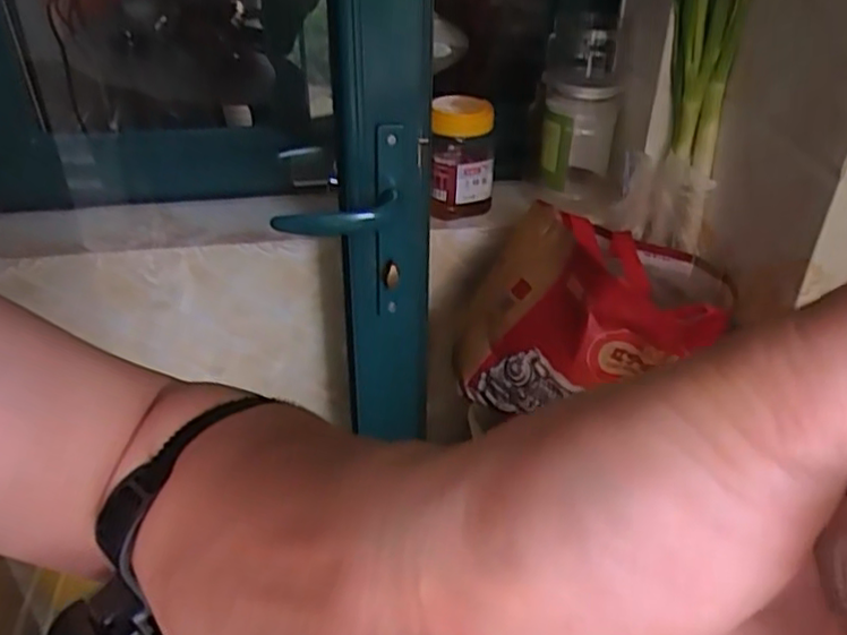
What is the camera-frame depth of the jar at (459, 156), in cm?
92.2
